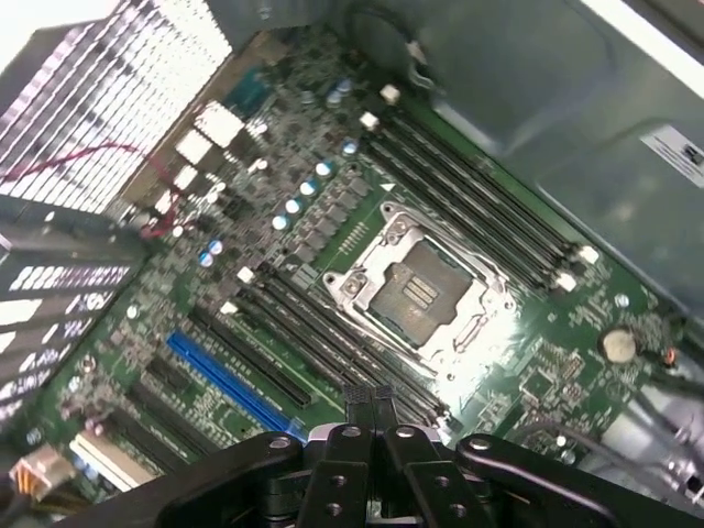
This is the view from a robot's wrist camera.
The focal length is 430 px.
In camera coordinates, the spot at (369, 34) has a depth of 9.2 inches.
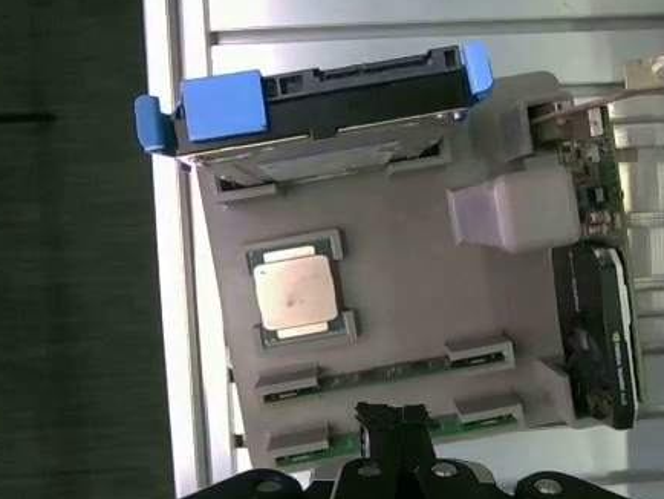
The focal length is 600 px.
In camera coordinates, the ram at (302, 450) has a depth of 13.2 inches.
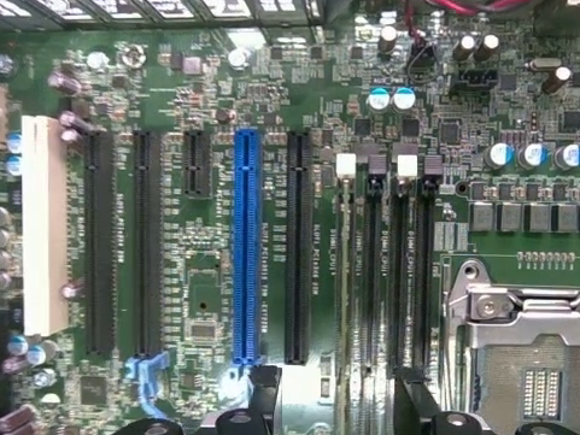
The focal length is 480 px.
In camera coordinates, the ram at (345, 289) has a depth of 7.3 inches.
